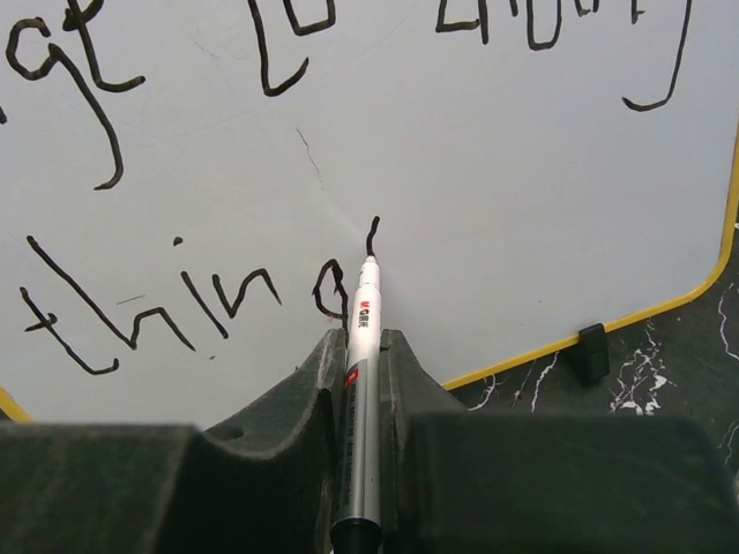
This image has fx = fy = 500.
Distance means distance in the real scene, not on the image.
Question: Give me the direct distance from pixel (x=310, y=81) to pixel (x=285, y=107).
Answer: 0.012 m.

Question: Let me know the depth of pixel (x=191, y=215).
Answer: 0.186 m.

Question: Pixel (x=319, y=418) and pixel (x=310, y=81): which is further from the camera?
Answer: Pixel (x=310, y=81).

